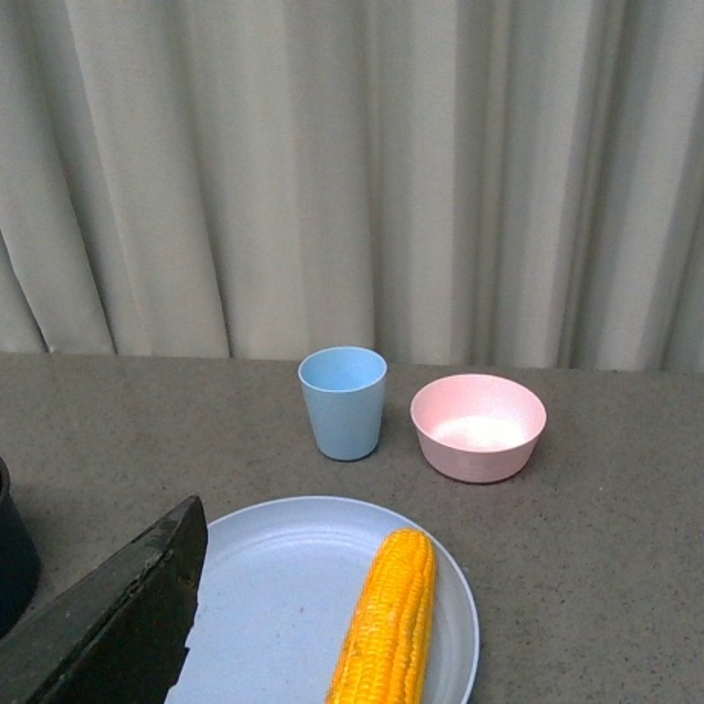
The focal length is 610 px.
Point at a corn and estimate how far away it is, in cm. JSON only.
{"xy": [374, 697], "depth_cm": 30.6}
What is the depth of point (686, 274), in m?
0.672
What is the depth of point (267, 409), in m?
0.634
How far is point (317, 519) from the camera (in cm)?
46.5
